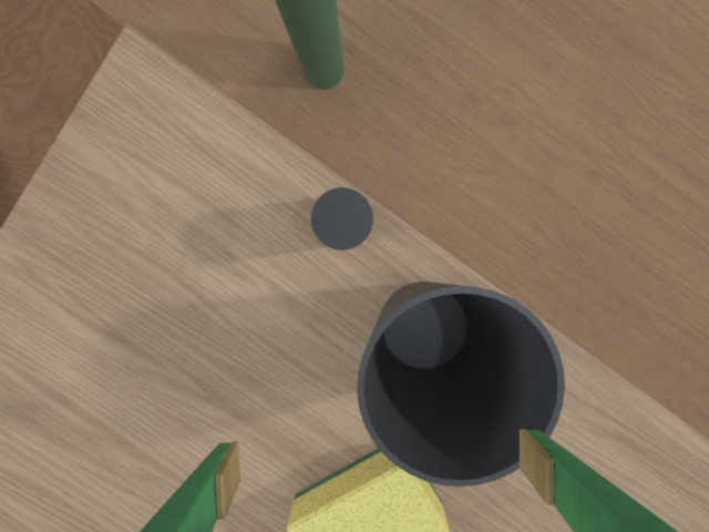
Camera-to-sponge at (368, 501) range? Round it.
Answer:
around 28 cm
When you look at this picture and think about how far things are from the camera, which would you say is nearer, the cup at (458, 382) or pixel (577, 223)?
Answer:
the cup at (458, 382)
how far away is the cylinder at (341, 218) from the camera in this shot
Round it.
Answer:
around 24 cm
For pixel (215, 270) and pixel (694, 12), whose distance to the camera is larger?
Answer:
pixel (694, 12)
Need the closer of pixel (419, 112) and pixel (113, 299) to the camera.
Answer:
pixel (113, 299)
Does pixel (13, 100) lie farther from the camera than pixel (568, 176)?
Answer:
no
Could you work out the distance between the cylinder at (341, 218) and the cup at (458, 382)? Round it.
Answer:
around 12 cm
Give an estimate of the distance between pixel (694, 12) and the sponge at (368, 501). Round it.
Answer:
around 120 cm
